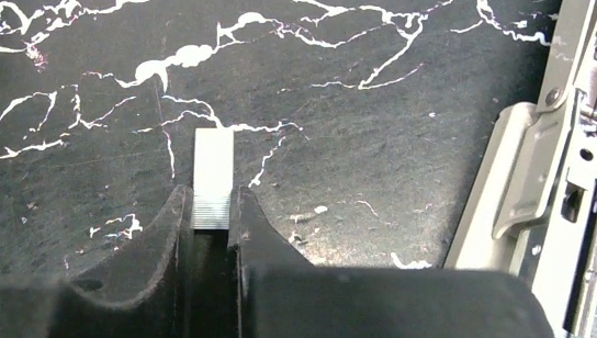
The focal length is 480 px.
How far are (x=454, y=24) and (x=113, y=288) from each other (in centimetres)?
15.9

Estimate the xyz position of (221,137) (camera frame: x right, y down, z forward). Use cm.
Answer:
(-2.6, -1.1, 15.8)

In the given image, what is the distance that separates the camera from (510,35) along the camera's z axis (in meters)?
0.185

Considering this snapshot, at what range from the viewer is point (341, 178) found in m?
0.161

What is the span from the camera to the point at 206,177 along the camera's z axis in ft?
0.502

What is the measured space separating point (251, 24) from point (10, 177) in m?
0.099

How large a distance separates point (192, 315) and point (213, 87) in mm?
76

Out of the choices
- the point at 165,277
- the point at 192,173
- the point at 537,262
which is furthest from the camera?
the point at 192,173

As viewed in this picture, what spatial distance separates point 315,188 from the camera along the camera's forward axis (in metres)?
0.158

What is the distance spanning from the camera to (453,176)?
0.166 metres

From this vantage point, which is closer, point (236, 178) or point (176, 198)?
point (176, 198)

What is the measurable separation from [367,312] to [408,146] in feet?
0.453

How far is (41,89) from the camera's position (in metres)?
0.155

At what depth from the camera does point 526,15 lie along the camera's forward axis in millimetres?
189

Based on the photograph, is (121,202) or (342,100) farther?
(342,100)

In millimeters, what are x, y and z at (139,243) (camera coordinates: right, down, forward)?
(-33, 15, 96)

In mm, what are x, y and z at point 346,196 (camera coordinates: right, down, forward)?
(15, 9, 159)

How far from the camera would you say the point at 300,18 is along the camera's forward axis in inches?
6.93

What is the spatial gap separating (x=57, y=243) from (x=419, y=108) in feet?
0.423

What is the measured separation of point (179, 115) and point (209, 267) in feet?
0.169

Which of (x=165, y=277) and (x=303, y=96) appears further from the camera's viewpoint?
(x=303, y=96)

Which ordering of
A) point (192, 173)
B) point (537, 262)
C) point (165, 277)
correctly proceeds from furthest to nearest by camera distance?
point (192, 173) > point (537, 262) > point (165, 277)

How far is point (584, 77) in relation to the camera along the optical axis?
0.514 feet
